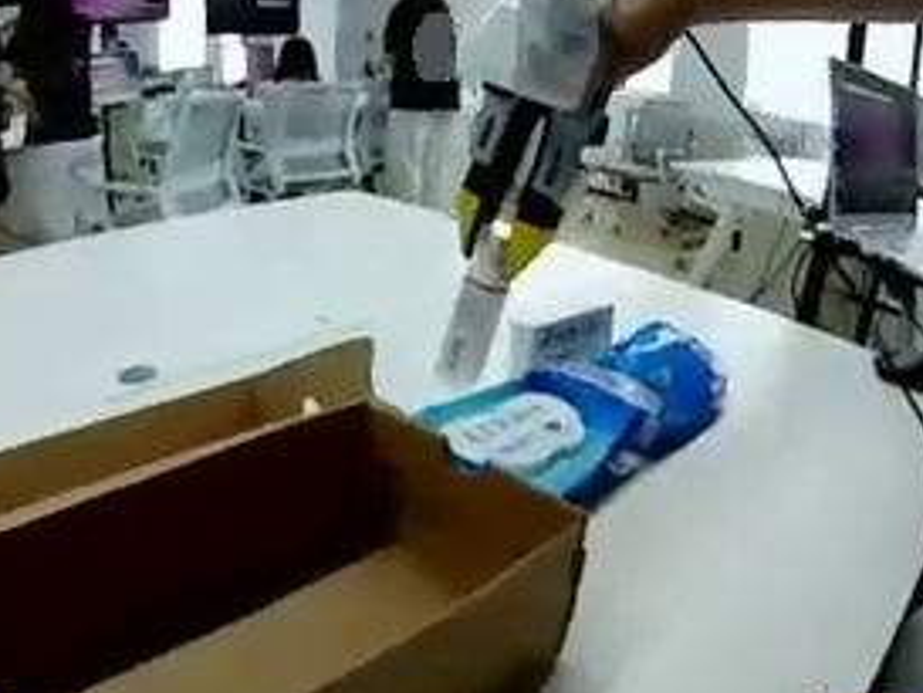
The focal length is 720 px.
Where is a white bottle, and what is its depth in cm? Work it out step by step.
Location: (475, 319)
Edges: (452, 384), (506, 223)
Size in pixels = sqrt((506 - 452)^2 + (384 - 223)^2) = 170 px
Real size ≈ 12.2 cm
Distance from the camera = focal length * real size / size in pixels = 720 * 12.2 / 170 = 51.7 cm
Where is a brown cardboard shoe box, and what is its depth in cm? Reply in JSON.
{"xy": [241, 600], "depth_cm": 37.0}
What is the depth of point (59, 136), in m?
2.476
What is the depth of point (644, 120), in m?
4.474
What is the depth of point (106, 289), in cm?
83.5
